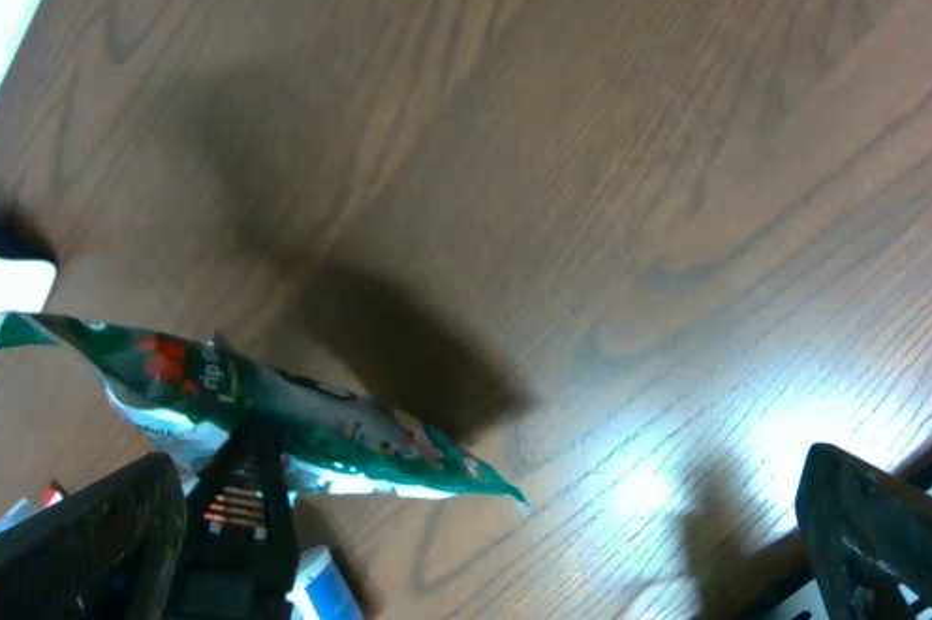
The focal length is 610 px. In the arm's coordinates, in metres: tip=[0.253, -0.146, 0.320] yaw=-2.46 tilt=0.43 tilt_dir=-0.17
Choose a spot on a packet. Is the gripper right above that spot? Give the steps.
Packet: pixel (186, 421)
Spot straight below the gripper: (623, 279)
Offset right in the picture: about -0.196 m
Offset up in the picture: about -0.060 m
Picture right, in the arm's axes = (cos(yaw), sin(yaw)) = (cos(-2.46), sin(-2.46)) = (-0.777, -0.630)
Picture up, in the arm's axes = (-sin(yaw), cos(yaw)) = (0.630, -0.777)
Move = offset right * picture right + offset up * picture up = -0.196 * (-0.777, -0.630) + (-0.060) * (0.630, -0.777) = (0.114, 0.170) m
New position = tip + move = (0.253, -0.146) + (0.114, 0.170) = (0.367, 0.024) m
Length of the move = sqrt(0.114^2 + 0.170^2) = 0.205 m
Lined up (within 0.02 m)? 0.205 >= 0.02, so no
